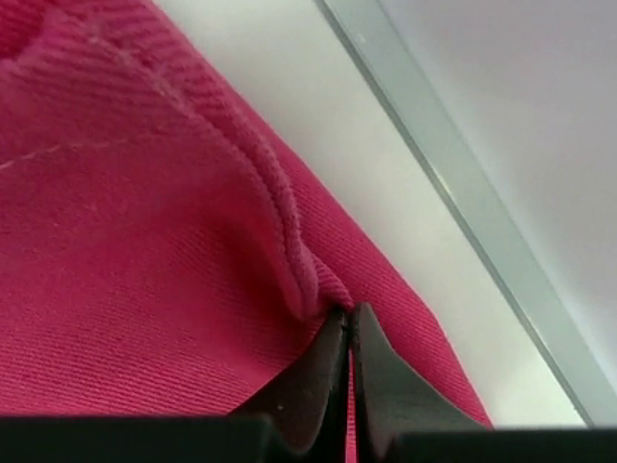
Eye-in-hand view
Q1. Relative to the camera, is the pink cloth seen at x=64, y=244 nearer than the point at x=527, y=174? (Y/N)
A1. Y

